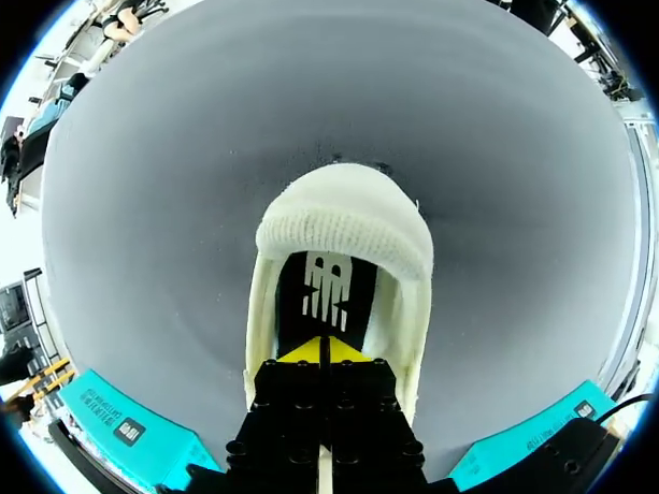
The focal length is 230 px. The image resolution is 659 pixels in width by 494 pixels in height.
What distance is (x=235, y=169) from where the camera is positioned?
0.526ft

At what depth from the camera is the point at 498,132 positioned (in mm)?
140

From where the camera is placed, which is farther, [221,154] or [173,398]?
[173,398]

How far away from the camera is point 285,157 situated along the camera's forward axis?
0.514ft

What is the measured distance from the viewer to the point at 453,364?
0.17m

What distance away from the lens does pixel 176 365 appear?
7.59 inches

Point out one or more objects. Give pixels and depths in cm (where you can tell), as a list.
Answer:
- shoe [345, 218]
- black insole [329, 295]: 12.5 cm

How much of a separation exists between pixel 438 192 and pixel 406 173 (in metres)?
0.03

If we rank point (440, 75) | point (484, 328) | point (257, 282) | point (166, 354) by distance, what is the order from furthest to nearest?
point (166, 354) > point (484, 328) > point (440, 75) > point (257, 282)

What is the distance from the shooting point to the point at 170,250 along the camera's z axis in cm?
17.4

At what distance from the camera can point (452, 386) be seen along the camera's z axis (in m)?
0.17

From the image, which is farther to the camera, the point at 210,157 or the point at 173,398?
the point at 173,398

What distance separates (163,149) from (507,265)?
0.34 metres

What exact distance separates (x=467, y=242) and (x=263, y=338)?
15.7 centimetres

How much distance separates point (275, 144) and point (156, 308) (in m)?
0.20

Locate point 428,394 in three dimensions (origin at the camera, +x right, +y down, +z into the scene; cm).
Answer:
(9.9, 14.6, 17.5)

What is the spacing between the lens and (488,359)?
166 millimetres

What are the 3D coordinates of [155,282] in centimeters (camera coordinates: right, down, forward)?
(-17.8, 3.6, 18.0)
